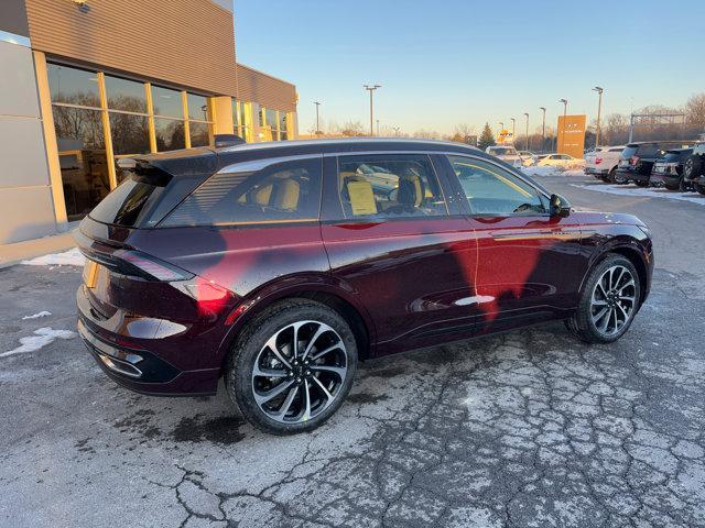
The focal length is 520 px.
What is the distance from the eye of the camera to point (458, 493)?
2545mm

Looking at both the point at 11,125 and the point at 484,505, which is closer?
the point at 484,505

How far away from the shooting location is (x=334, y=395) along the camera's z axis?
3232 millimetres

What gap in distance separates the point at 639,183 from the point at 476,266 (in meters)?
20.6

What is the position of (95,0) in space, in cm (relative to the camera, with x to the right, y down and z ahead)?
(-571, -585, 1143)

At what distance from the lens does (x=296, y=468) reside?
280 centimetres

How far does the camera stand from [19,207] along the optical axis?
9.65 m

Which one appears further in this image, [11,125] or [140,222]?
[11,125]

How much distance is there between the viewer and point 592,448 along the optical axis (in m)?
2.91

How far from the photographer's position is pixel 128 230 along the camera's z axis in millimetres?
2838

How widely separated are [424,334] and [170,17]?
46.1 feet

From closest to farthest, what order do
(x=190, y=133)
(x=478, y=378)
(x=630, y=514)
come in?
(x=630, y=514) < (x=478, y=378) < (x=190, y=133)

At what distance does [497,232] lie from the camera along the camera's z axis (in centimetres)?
374

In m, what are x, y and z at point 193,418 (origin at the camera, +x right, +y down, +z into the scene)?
(-1.03, 1.00, 3.34)

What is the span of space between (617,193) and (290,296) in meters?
18.9

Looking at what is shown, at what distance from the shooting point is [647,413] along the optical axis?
3281 mm

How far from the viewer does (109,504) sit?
2.51 metres

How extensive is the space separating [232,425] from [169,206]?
142 centimetres

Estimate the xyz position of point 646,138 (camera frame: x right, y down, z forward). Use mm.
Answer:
(41076, -17648, 72062)

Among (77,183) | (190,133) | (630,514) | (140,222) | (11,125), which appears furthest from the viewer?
(190,133)

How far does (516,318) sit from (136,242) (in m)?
2.75

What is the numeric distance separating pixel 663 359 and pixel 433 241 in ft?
7.40
